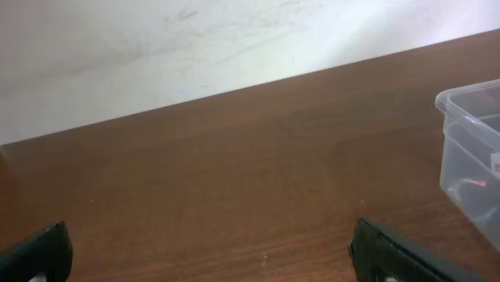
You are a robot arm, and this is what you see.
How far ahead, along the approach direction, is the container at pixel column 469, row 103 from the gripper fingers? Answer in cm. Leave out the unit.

17.0

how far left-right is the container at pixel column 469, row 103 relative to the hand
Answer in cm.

22.6 to the right

